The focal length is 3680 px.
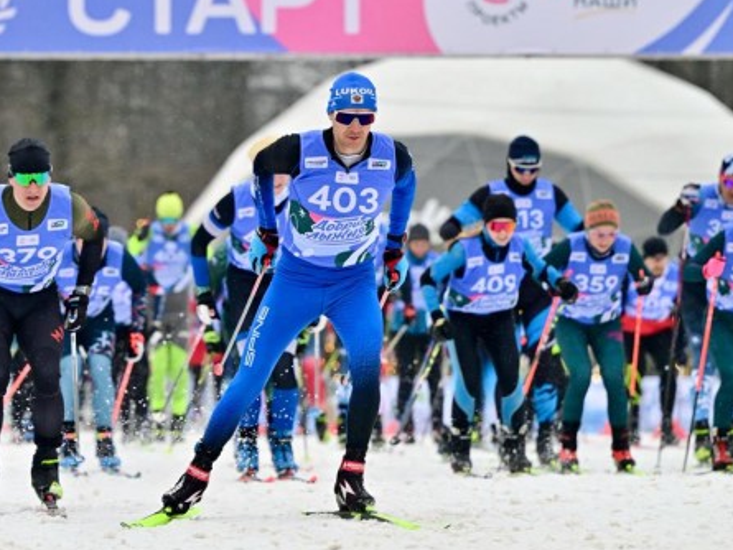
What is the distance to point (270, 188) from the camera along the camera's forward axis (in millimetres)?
15532

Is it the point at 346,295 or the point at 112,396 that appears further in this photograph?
the point at 112,396

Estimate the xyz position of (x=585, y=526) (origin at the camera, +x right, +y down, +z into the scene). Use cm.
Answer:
(86, 99, 1455)

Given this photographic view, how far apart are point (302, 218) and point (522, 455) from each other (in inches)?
273

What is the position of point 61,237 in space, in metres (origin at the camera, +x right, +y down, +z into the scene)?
(-1.41, -0.17, 17.02)

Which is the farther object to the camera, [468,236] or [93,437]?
[93,437]

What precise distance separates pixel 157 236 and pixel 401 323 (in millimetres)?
3152

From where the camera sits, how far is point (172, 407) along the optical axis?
28719mm

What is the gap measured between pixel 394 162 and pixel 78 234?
2.38 meters

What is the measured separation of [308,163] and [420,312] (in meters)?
14.3

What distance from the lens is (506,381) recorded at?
21.8m

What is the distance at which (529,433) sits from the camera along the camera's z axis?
1083 inches

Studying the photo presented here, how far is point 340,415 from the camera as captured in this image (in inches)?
1068

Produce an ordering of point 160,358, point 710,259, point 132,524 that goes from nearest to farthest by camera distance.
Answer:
point 132,524 < point 710,259 < point 160,358

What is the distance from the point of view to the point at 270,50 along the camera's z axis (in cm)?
2947

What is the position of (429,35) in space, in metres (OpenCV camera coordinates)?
(0.50, -1.92, 29.49)

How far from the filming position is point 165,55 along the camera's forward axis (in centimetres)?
2945

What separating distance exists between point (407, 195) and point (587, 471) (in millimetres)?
6764

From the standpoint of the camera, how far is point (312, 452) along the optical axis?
26.9m

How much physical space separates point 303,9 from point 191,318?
6219 mm

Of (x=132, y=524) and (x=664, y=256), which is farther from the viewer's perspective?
(x=664, y=256)

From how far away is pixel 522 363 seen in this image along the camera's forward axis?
25.1 m

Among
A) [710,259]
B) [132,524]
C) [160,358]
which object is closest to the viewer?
[132,524]
